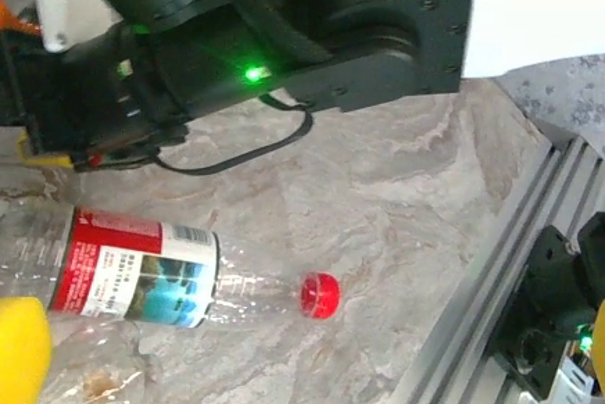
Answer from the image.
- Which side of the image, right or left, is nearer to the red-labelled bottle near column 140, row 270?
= left
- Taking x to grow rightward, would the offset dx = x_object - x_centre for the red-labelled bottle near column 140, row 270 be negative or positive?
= negative
